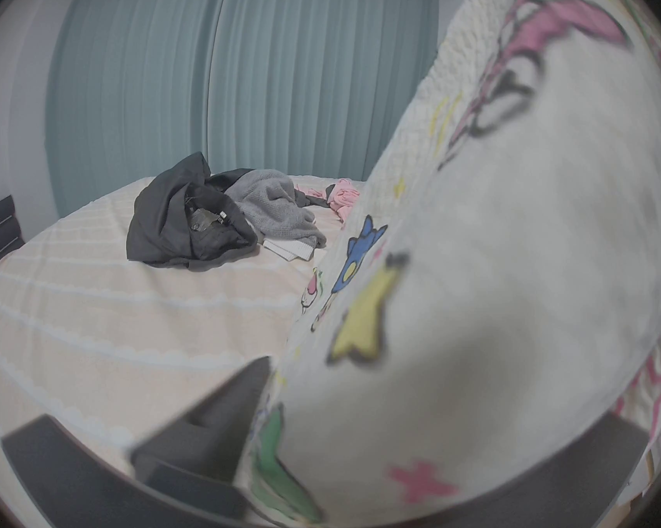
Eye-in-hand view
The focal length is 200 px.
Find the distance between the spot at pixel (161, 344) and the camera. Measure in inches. 5.6 inches
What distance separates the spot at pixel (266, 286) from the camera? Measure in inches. 9.4 inches
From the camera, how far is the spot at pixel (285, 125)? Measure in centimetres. 117.7 centimetres
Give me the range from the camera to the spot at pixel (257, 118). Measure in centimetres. 109.6 centimetres
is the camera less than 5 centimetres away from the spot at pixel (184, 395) no
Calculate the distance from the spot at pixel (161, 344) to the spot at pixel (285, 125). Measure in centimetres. 146.1 centimetres
